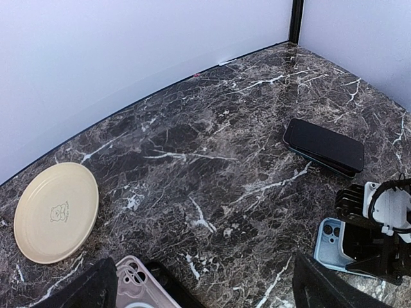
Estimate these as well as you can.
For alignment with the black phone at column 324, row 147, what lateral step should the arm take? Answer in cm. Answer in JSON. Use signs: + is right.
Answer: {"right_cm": 21.4}
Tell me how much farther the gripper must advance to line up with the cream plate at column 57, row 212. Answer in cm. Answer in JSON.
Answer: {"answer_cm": 20.0}
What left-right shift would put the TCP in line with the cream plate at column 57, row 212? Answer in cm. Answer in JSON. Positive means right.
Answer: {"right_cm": -26.6}
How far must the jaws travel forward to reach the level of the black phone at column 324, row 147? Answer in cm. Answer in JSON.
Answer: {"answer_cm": 26.1}
